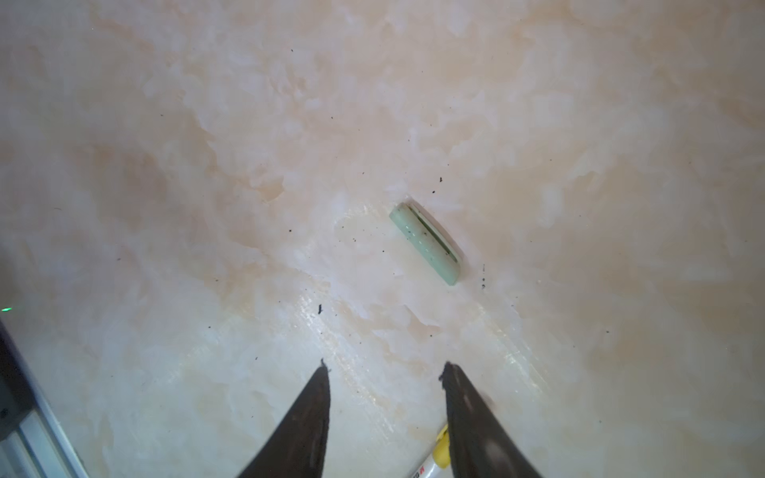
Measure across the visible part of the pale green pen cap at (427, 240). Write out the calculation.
Real size ≈ 5.5 cm
Opposite edges: (396, 206), (458, 274)
Size in pixels = √((458 - 396)² + (274 - 206)²) = 92 px
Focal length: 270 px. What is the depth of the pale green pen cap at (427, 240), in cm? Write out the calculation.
Depth = focal length · real size / size in pixels = 270 · 5.5 / 92 = 16.1 cm
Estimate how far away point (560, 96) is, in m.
0.17
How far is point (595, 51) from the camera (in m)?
0.16
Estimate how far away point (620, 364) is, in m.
0.16
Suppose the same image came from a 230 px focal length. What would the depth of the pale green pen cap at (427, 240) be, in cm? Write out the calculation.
Depth = focal length · real size / size in pixels = 230 · 5.5 / 92 = 13.8 cm
